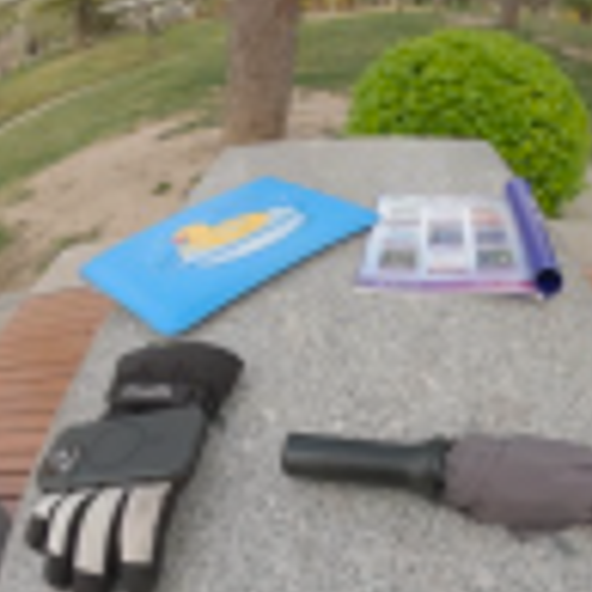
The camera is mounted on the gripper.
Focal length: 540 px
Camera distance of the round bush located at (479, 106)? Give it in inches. 69.3 inches
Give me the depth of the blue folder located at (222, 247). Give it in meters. 0.661 meters
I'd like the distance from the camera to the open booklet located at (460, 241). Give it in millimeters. 673 millimeters
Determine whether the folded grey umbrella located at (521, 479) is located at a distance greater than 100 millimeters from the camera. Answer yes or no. yes
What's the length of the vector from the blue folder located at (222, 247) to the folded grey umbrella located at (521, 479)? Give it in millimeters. 463 millimeters
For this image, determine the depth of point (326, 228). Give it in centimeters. 69.4 centimeters
